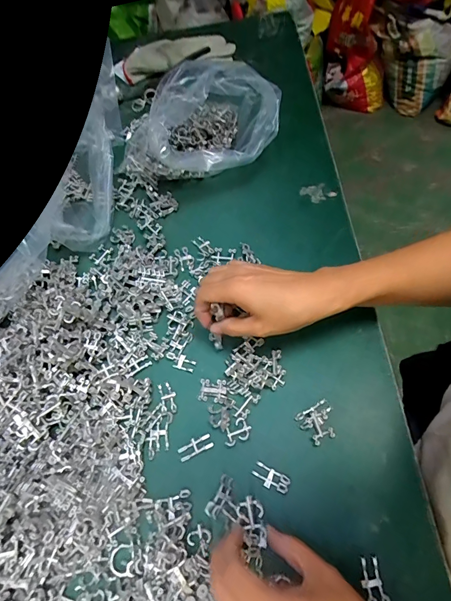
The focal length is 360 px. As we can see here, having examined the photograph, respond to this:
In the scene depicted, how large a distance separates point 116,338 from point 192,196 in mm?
220

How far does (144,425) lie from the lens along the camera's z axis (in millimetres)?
351

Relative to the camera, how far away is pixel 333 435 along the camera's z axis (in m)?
0.330

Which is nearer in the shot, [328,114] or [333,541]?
[333,541]

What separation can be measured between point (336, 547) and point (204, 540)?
108 mm

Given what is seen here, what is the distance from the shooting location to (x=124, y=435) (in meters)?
0.347

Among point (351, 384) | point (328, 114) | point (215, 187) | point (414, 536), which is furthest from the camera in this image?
point (328, 114)

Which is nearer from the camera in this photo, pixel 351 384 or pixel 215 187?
pixel 351 384

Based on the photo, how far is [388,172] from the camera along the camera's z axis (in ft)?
4.910

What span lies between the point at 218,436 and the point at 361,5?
1.631 m

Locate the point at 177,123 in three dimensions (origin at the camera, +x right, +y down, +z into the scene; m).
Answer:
(-0.066, -0.244, 0.494)

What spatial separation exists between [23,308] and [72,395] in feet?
0.380

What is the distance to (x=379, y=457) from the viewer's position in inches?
12.57

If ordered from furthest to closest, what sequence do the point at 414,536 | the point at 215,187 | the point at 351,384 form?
the point at 215,187 > the point at 351,384 > the point at 414,536

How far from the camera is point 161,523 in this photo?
0.310m

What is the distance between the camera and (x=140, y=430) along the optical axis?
349 mm

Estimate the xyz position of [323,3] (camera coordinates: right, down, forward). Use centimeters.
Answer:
(37.0, -112.3, 135.2)

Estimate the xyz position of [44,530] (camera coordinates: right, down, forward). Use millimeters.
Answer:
(-150, 191, 301)

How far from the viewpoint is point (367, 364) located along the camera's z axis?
36.1 centimetres

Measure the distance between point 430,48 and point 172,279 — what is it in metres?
1.641

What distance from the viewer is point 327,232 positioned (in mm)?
446

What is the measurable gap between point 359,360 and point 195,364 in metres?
0.168

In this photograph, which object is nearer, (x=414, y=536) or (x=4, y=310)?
(x=414, y=536)
